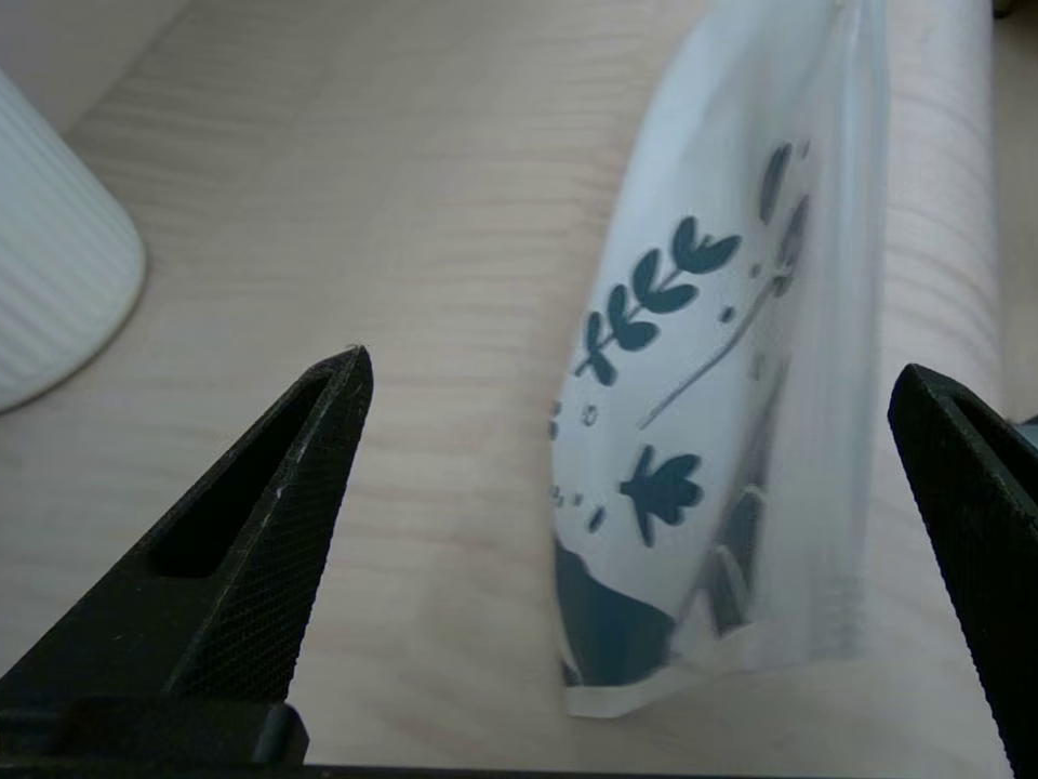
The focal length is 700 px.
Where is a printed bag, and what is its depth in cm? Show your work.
Location: (716, 390)
Opposite edges: (569, 359), (876, 357)
Size in the image = √((876 − 569)² + (359 − 357)²) = 307 px
Actual size ≈ 8.0 cm
Depth = focal length × actual size ÷ size in the image = 700 × 8.0 ÷ 307 = 18.2 cm
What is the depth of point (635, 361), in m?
0.188
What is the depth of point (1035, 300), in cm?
110.6
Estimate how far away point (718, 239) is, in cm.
20.7
